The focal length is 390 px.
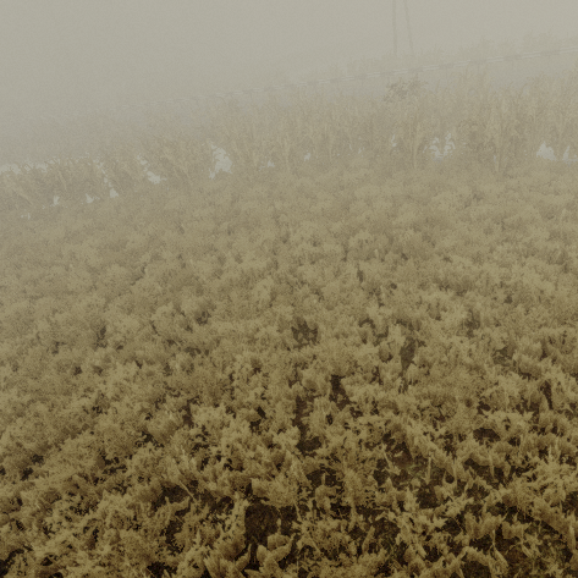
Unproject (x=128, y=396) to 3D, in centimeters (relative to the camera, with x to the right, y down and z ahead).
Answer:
(-248, 171, 633)

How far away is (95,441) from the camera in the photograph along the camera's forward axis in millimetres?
5754

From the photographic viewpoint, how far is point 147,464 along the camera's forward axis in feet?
18.1

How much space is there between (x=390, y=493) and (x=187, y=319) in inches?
213

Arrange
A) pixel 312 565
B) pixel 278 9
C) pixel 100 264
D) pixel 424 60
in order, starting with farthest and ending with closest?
pixel 278 9 → pixel 424 60 → pixel 100 264 → pixel 312 565

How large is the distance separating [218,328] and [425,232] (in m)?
5.28

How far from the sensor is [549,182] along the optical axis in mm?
10150

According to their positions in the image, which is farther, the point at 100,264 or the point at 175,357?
the point at 100,264

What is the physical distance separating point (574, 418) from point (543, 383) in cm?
69

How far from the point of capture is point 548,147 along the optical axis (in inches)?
463

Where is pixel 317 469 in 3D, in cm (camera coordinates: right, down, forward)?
(38, 232, 489)

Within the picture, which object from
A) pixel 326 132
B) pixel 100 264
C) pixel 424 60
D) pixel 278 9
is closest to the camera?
pixel 100 264

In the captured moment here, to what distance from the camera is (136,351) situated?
735 centimetres

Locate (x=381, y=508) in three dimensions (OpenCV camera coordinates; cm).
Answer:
(103, 243, 411)

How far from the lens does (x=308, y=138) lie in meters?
16.5

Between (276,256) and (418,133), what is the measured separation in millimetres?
6214

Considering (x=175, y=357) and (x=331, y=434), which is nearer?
(x=331, y=434)

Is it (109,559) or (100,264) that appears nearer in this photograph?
(109,559)

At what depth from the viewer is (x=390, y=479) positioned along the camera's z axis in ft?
13.9

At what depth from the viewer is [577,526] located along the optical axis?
3449 millimetres
